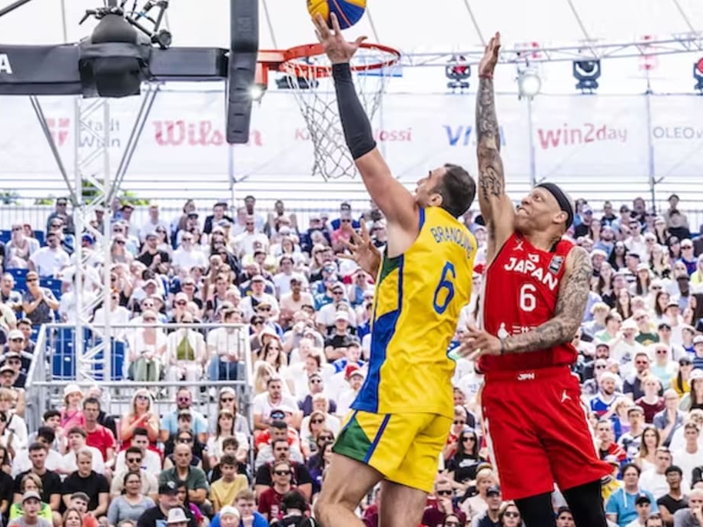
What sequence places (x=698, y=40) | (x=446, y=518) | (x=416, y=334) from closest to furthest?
1. (x=416, y=334)
2. (x=446, y=518)
3. (x=698, y=40)

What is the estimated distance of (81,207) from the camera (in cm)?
1904

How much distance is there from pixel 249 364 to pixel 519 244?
9.60 m

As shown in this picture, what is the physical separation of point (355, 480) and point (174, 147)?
2259cm

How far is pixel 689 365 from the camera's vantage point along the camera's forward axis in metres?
19.0

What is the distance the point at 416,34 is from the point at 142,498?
41.3 ft

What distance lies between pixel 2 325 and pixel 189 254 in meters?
4.98

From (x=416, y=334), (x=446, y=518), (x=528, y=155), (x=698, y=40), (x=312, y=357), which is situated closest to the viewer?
(x=416, y=334)

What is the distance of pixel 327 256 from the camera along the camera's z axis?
78.1 ft

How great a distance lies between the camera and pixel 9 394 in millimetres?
16782

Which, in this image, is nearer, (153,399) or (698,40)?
(153,399)

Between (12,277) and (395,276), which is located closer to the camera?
(395,276)

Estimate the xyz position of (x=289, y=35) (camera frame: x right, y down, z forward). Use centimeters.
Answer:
(-98, -358, 2552)

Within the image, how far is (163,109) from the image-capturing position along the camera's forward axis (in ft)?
97.9

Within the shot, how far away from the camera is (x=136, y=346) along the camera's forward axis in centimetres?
1912

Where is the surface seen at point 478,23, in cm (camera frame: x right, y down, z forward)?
(206, -390, 2628)

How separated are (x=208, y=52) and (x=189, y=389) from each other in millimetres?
6907

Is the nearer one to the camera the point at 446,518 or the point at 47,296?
the point at 446,518

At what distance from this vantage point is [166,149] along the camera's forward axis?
2994cm

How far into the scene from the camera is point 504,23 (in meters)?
26.0

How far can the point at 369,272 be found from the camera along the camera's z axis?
29.0 ft

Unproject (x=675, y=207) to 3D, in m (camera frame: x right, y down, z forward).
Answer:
(5.43, -0.95, 27.00)

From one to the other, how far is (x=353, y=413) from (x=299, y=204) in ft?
74.6
